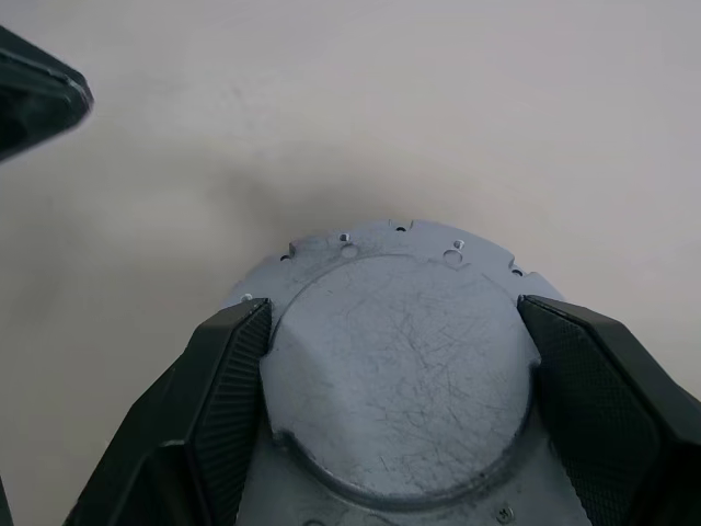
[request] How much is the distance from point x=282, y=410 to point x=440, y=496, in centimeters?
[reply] 3.2 centimeters
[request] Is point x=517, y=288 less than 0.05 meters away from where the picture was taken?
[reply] no
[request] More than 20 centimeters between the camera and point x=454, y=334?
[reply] no
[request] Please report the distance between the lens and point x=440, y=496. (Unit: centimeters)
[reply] 7.2 centimeters
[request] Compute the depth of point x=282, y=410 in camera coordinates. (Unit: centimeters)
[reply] 8.2 centimeters
